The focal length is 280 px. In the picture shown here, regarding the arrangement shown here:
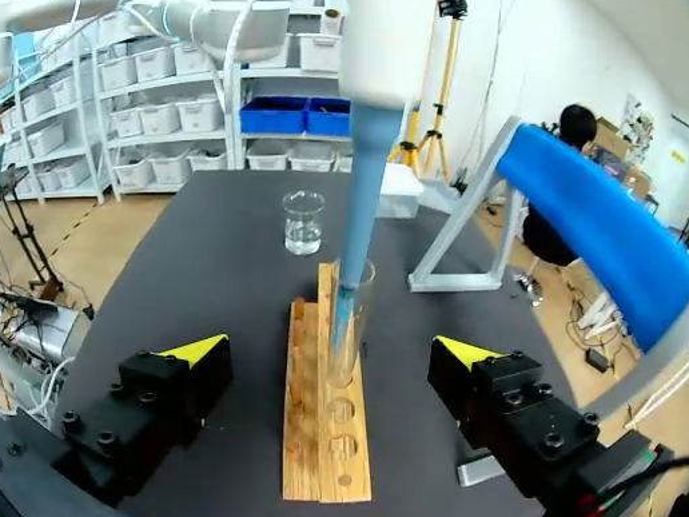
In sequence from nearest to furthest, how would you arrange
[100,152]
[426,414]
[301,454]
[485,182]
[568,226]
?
1. [568,226]
2. [301,454]
3. [426,414]
4. [485,182]
5. [100,152]

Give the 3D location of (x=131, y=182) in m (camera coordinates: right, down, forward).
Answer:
(-1.698, -0.584, 1.717)

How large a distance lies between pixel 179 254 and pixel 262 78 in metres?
2.03

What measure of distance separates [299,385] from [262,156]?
181.6 centimetres

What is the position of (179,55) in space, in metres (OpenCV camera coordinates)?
(-1.044, -1.280, 1.211)

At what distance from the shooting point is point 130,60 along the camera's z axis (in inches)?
45.71

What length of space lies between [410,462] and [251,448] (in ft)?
0.52

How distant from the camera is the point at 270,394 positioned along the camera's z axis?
0.894ft

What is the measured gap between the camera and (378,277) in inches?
16.88

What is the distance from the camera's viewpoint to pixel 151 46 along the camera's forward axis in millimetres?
1398

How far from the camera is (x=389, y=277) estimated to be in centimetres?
43.1

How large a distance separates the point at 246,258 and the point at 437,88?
2218 millimetres

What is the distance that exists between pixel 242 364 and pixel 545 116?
3.21 meters

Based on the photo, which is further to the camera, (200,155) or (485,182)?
(200,155)

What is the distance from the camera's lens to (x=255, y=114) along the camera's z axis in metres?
1.50

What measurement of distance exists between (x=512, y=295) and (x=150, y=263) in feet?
2.00

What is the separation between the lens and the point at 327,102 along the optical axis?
1.95 metres

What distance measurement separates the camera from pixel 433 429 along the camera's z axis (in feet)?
0.83

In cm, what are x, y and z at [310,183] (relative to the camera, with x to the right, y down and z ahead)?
(-7.9, -17.5, 64.2)

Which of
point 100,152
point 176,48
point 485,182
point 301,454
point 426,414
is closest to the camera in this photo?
point 301,454

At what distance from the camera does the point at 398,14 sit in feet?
0.18

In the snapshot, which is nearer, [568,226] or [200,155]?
[568,226]

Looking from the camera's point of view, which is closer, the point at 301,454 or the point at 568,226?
the point at 568,226
